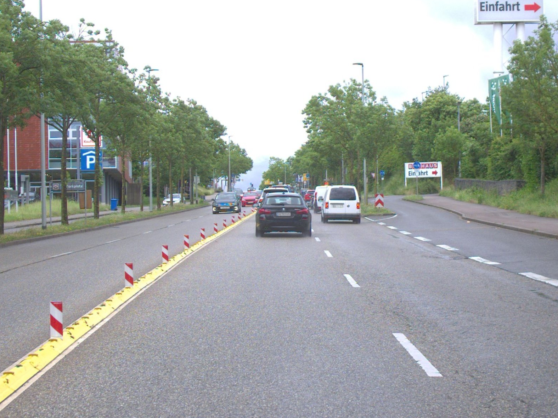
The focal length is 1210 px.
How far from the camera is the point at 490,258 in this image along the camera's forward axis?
28141 millimetres

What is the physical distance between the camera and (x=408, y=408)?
868 cm

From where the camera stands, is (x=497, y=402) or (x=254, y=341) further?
(x=254, y=341)

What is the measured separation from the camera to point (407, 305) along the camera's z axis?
53.7 feet

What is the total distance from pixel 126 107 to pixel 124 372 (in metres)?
54.9

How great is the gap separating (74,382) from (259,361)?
190 cm

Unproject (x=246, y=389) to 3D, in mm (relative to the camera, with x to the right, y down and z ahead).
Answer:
(-249, 1365, 9229)

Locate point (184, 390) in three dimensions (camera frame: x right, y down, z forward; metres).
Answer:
(-0.73, 1.39, 9.34)

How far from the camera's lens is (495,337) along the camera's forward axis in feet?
42.0

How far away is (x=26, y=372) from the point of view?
405 inches

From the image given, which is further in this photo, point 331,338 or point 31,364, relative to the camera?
point 331,338

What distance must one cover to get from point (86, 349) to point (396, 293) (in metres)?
7.62

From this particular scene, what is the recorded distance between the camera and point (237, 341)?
40.5ft

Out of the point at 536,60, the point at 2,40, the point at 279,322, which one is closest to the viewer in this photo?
the point at 279,322

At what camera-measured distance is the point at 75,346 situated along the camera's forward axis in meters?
11.5

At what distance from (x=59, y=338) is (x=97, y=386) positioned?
2101 mm

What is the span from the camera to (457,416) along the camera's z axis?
27.6ft

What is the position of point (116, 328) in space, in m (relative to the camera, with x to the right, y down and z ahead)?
(-1.80, 1.31, 13.40)

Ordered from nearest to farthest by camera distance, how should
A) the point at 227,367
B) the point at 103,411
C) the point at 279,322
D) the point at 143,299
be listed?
the point at 103,411, the point at 227,367, the point at 279,322, the point at 143,299

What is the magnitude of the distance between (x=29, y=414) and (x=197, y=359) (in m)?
2.96

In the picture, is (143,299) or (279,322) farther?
(143,299)

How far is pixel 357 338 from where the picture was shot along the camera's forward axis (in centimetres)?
1261

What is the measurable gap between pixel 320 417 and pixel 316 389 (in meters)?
1.14
